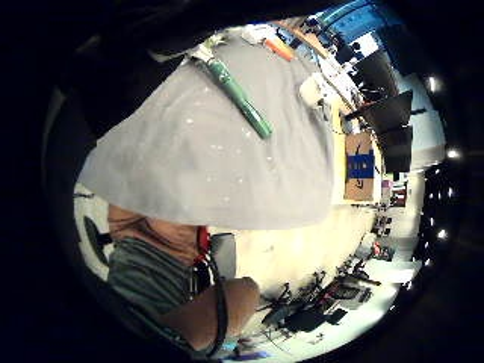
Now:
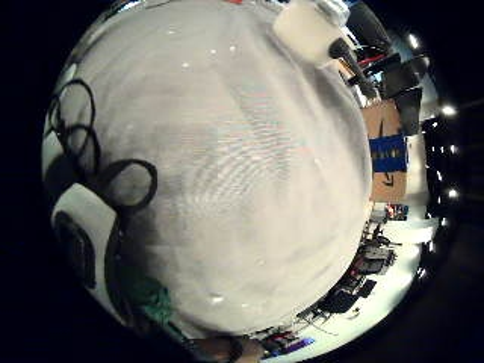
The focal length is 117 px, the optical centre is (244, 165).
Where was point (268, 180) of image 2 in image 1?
[291, 148]
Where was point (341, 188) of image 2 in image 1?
[327, 177]
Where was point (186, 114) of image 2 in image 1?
[268, 107]
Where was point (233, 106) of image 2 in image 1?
[284, 112]
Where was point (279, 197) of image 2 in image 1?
[294, 158]
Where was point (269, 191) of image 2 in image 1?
[291, 153]
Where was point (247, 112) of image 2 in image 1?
[289, 116]
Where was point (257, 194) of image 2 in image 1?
[286, 151]
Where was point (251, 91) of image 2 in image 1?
[293, 107]
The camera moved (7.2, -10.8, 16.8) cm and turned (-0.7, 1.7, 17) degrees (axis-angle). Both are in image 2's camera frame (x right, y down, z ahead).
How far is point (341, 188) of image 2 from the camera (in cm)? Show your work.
Same point in image 1: (327, 177)
Lens distortion: too large to triangulate
Depth by eye ≈ 22.7 cm
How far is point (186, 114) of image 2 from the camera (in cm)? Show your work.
Same point in image 1: (268, 107)
Lens distortion: too large to triangulate
Depth by eye ≈ 11.8 cm
